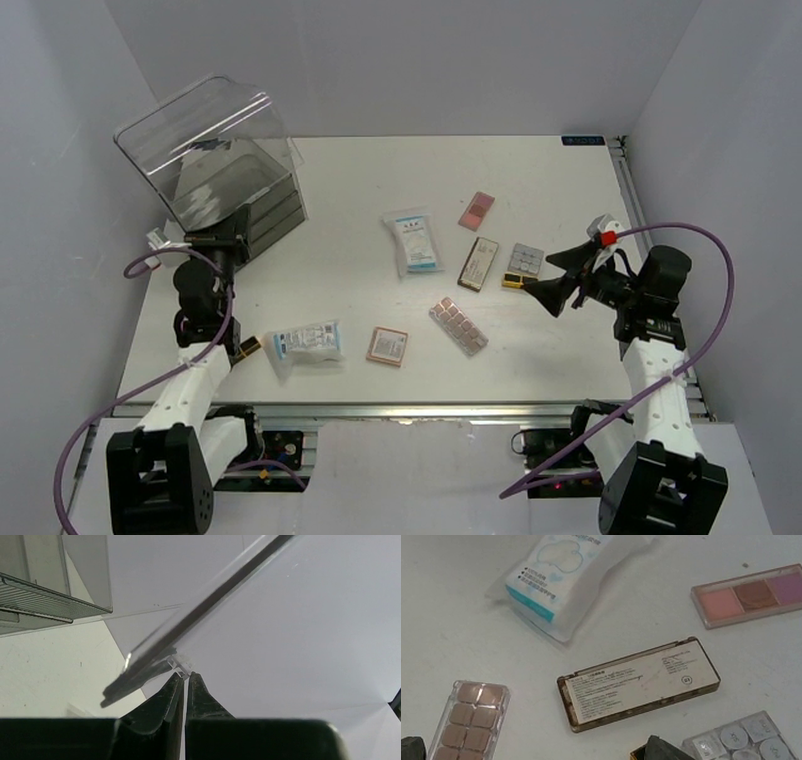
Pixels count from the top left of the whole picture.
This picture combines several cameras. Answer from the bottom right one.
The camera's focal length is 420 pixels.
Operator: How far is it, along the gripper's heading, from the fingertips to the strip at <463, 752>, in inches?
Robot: Roughly 4.1 in.
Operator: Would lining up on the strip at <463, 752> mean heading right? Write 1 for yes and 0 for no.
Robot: 0
